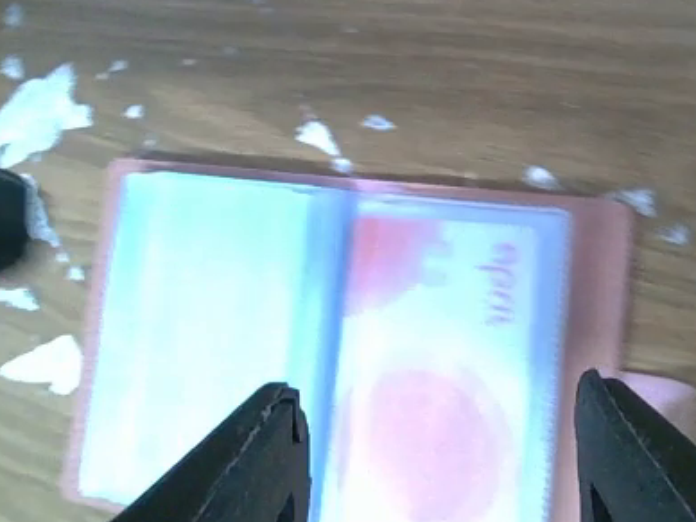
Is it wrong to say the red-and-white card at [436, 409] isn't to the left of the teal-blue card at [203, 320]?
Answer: no
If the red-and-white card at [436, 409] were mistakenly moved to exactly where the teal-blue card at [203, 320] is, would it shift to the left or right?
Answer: left
